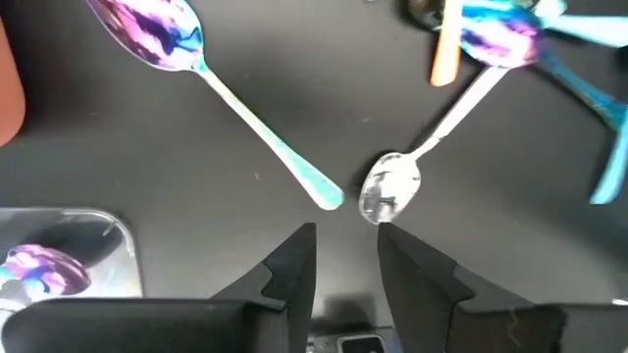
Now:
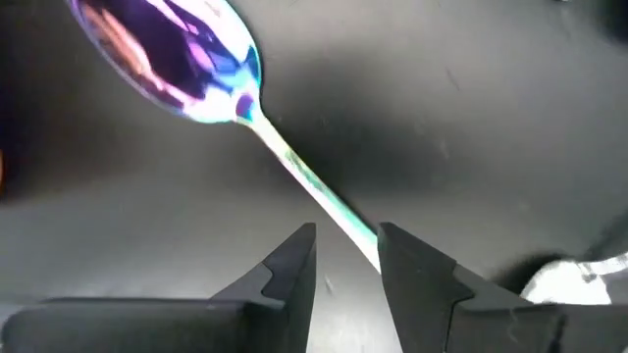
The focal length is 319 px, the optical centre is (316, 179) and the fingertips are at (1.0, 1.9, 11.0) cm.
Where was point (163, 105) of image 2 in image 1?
[143, 59]
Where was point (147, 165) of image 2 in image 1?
[130, 104]
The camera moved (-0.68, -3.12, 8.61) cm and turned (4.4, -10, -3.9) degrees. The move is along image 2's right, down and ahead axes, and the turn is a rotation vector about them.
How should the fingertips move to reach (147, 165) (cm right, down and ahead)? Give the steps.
Same point in image 1: (130, 104)
Lens distortion: small
Corrected for the turn = (130, 104) rotated by (-4.4, 10, 3.9) degrees = (205, 125)
Shift in x = 205 - 147 = 58 px
Pixels from centre = 205 - 316 = -111 px
Depth = (focal length · move right - pixels from centre · move ahead) / shift = (319 · (-0.68) - (-111) · 8.61) / 58 = (-216.92 - (-955.71)) / 58 = 738.79 / 58 = 12.7 cm
Right of the camera = (x - centre x) · depth / focal length = (147 - 316) · 12.7 / 319 = -6.7 cm
Down from the camera = (y - centre y) · depth / focal length = (165 - 179) · 12.7 / 319 = -0.6 cm
From the fingertips = (right, down, depth) - fingertips = (-6.7, -0.6, 12.7) - (1.0, 1.9, 11.0) = (-7.7, -2.5, 1.7) cm
Between the fingers? no
